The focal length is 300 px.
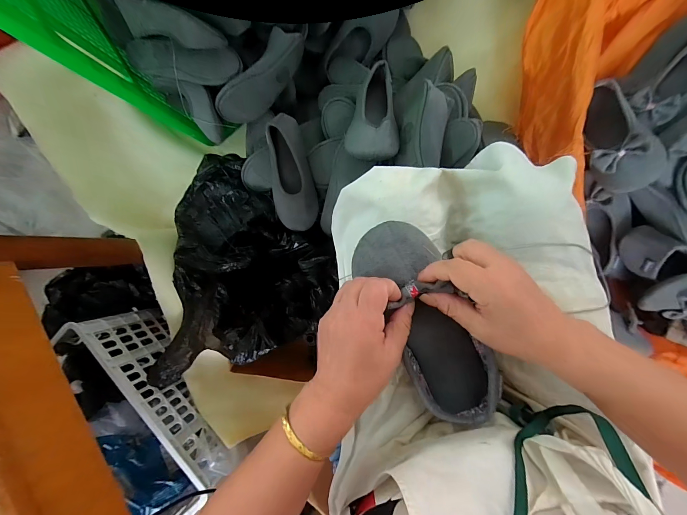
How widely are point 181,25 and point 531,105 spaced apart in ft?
2.35

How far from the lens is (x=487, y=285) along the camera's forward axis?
0.24 m

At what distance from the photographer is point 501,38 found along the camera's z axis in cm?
75.1

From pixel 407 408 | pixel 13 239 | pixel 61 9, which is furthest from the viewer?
pixel 61 9

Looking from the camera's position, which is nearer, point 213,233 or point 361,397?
point 361,397

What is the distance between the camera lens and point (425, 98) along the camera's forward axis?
1.608ft

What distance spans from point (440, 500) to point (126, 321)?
843 millimetres

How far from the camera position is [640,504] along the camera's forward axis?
0.528 ft

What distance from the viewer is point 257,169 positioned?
26.57 inches

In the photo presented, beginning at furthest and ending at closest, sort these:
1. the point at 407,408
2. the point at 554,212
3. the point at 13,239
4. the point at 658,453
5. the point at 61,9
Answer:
the point at 61,9
the point at 13,239
the point at 407,408
the point at 554,212
the point at 658,453

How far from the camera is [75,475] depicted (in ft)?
1.20

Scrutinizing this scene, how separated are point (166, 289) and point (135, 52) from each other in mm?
521

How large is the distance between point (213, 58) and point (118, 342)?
2.225 feet

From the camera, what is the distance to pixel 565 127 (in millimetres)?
569

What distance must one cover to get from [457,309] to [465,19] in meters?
0.83

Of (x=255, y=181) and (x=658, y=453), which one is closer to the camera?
(x=658, y=453)

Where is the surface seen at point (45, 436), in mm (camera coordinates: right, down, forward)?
(-358, 214, 358)

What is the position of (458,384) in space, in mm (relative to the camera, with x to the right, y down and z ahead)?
(133, 147, 346)

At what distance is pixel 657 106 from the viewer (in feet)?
1.82

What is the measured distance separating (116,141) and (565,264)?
1.11 meters

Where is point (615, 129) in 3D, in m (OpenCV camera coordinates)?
(0.539, -0.254, 0.591)

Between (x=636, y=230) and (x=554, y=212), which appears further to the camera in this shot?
(x=636, y=230)

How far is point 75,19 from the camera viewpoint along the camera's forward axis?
592 mm
